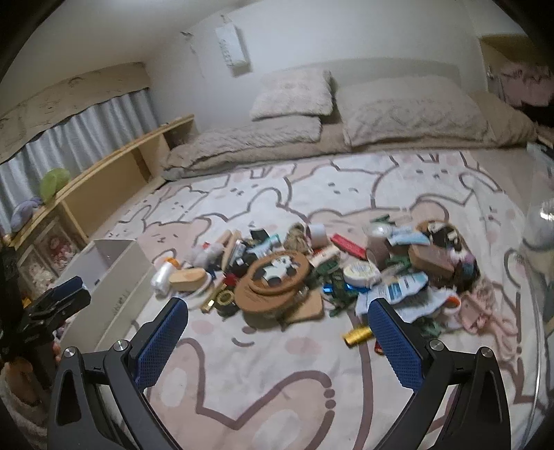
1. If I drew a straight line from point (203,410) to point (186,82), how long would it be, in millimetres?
Taking depth into account, point (203,410) and point (186,82) are 1608 millimetres apart.
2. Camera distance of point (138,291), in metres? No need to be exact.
Along the camera's viewing axis, point (138,291) is 0.37 metres out.
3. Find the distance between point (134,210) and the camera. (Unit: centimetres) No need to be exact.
In camera coordinates, point (134,210) has a depth of 82 centimetres.
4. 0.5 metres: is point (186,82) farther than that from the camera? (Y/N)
Y.
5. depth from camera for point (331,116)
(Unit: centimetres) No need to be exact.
Point (331,116) has a depth from the camera of 85 centimetres.
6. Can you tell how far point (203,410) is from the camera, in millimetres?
Point (203,410) sits 192 millimetres from the camera.
